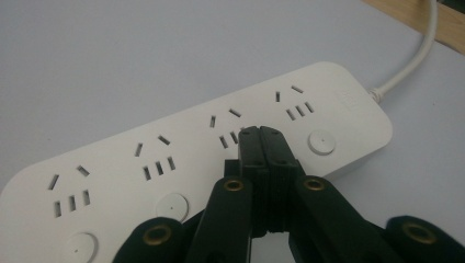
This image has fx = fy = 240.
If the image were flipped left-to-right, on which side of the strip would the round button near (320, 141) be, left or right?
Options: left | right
left
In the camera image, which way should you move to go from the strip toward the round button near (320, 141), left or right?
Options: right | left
right
